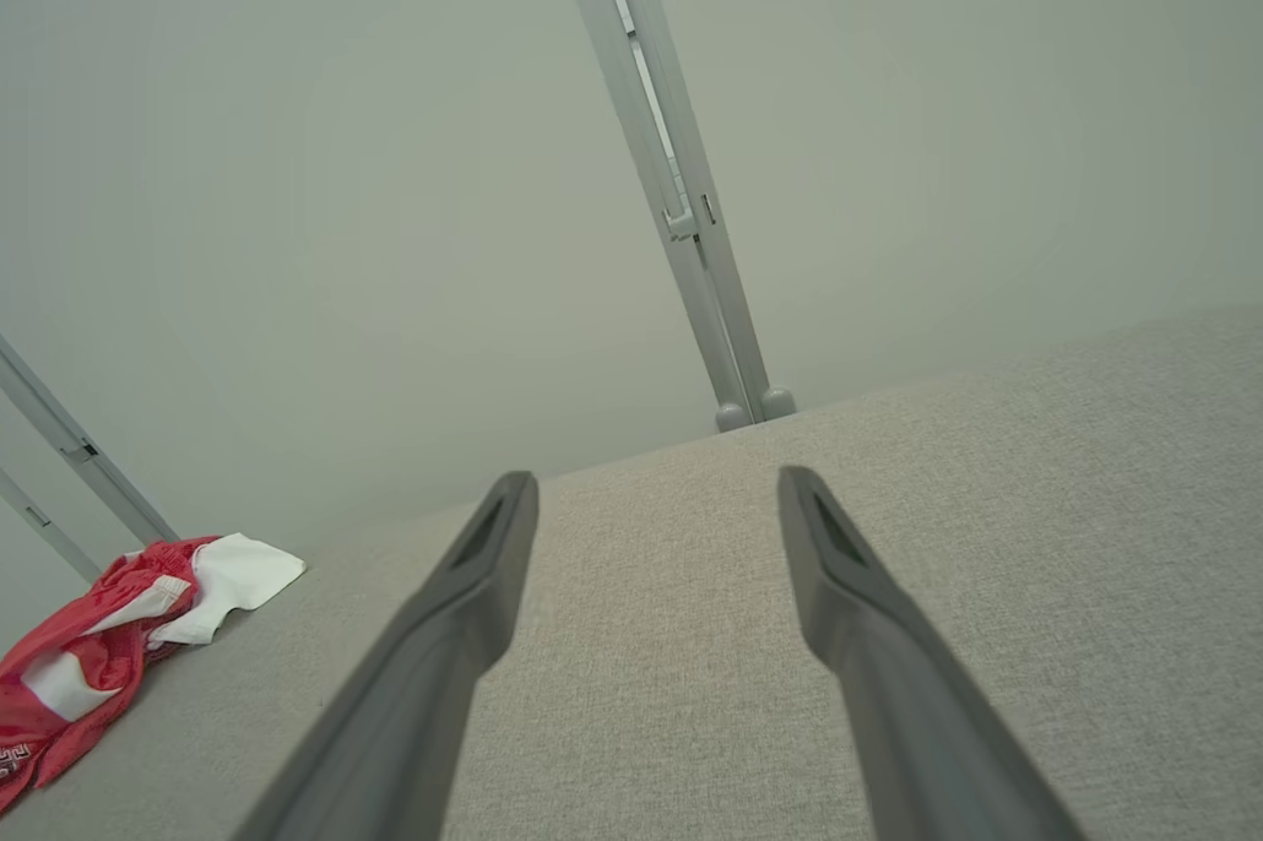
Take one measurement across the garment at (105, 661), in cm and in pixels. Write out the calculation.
Real size ≈ 8.8 cm
Opposite edges: (61, 608), (134, 696)
Apparent size = √((134 − 61)² + (696 − 608)²) = 114 px
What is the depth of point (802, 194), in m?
0.639
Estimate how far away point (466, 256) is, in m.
0.706
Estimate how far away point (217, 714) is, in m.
0.389
